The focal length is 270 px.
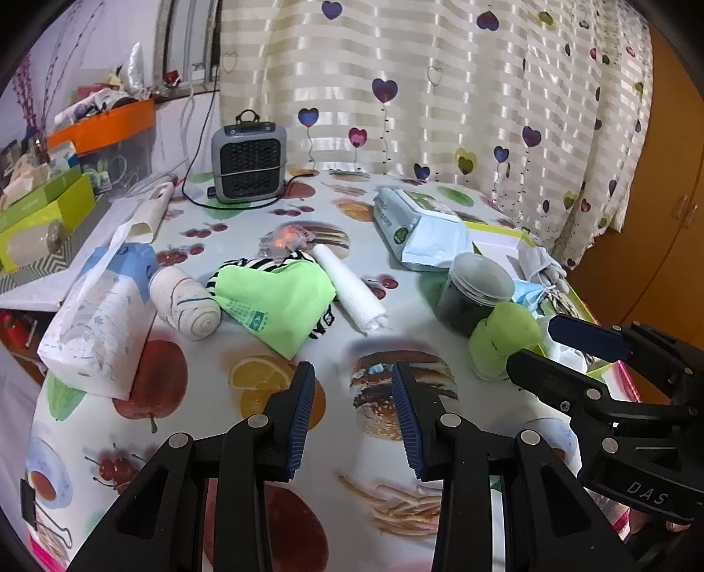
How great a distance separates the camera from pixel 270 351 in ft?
0.719

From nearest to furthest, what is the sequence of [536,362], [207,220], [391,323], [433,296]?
[536,362]
[391,323]
[433,296]
[207,220]

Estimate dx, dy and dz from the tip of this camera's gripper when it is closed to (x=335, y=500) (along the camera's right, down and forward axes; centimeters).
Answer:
(-1.0, 9.7, 1.1)

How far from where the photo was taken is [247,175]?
1.207ft

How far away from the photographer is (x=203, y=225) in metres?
0.347

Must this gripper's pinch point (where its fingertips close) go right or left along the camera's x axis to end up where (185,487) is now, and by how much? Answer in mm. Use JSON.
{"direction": "left", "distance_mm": 43}

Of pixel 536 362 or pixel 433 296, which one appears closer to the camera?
pixel 536 362

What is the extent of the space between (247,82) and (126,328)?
0.521 metres

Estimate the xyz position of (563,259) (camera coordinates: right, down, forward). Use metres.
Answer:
(0.853, -0.159, 0.837)

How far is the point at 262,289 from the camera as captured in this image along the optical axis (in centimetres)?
23.1

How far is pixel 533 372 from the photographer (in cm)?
10.1

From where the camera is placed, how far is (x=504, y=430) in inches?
7.36

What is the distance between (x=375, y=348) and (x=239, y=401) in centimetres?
12.4

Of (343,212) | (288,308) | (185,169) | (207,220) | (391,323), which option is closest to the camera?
(288,308)

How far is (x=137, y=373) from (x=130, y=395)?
0.022 meters

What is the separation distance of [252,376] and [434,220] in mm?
252

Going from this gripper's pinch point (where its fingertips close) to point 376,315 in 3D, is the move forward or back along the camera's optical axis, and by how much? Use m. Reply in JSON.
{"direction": "forward", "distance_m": 0.097}

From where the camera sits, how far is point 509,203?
2.378ft

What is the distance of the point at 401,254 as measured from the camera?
319mm

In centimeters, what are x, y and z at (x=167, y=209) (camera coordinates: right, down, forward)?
(-32.4, -15.8, 37.8)

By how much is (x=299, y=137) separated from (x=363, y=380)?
541 mm

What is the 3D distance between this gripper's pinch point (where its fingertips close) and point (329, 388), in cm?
8.2

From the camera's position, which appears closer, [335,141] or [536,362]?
[536,362]

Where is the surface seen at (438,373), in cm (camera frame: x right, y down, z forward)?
(7.7, 6.6, 22.5)

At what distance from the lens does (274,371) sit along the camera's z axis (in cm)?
20.7

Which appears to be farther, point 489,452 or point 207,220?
point 207,220

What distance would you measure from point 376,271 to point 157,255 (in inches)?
11.25
